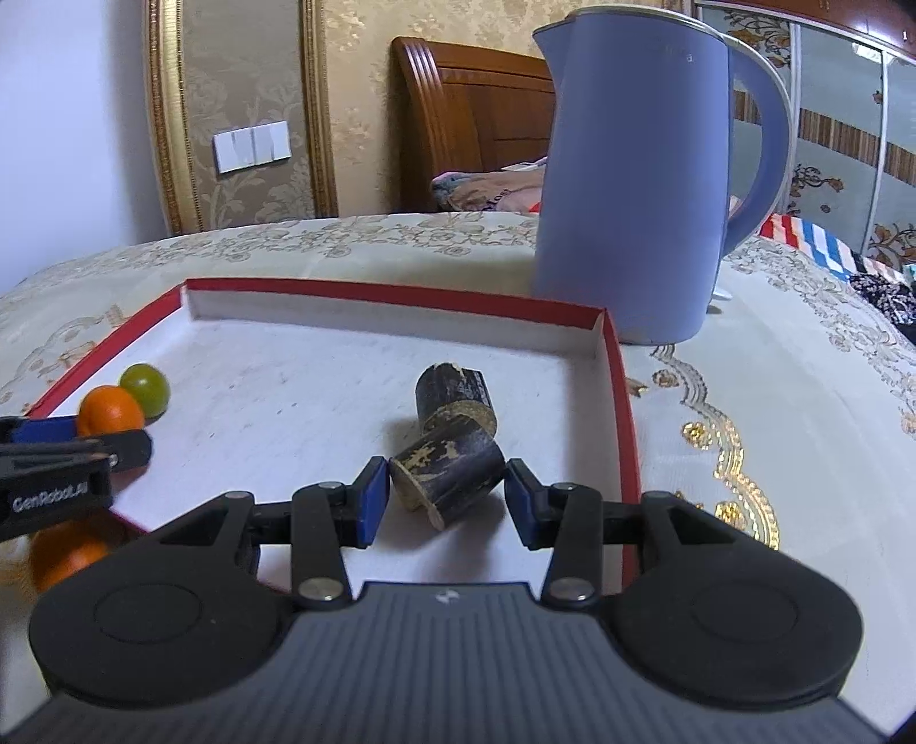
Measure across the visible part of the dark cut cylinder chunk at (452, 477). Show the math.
Real size: about 2.7 cm
Edge pixels: (423, 437), (471, 504)
Apparent size = sqrt((471 - 423)^2 + (504 - 437)^2) = 82 px
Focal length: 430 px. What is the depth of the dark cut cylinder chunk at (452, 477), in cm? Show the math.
Distance from the camera = focal length * real size / apparent size = 430 * 2.7 / 82 = 14.2 cm
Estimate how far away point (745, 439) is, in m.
0.194
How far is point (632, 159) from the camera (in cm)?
22.7
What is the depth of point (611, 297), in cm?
27.4
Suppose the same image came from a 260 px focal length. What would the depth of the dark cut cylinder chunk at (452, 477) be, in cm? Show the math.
Distance from the camera = focal length * real size / apparent size = 260 * 2.7 / 82 = 8.6 cm
